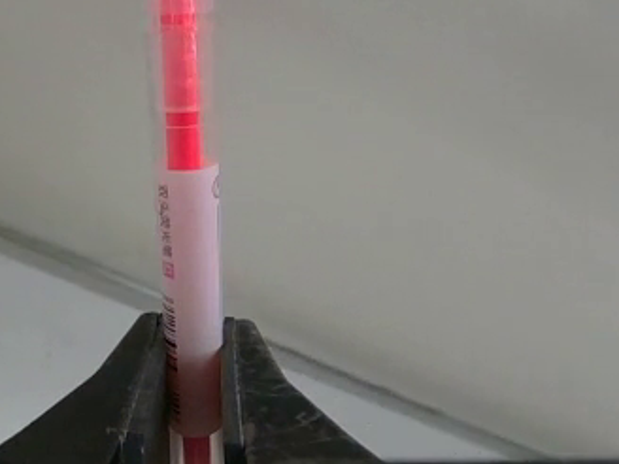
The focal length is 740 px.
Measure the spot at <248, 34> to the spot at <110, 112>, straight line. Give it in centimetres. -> Roughly 10.1 centimetres.
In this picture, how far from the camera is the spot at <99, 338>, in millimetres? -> Roughly 478 millimetres.
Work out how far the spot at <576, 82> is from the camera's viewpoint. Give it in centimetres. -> Roughly 41.0 centimetres.
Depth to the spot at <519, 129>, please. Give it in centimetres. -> Roughly 43.1 centimetres.
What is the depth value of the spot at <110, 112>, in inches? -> Roughly 17.3 inches.
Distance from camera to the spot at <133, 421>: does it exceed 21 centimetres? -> No.
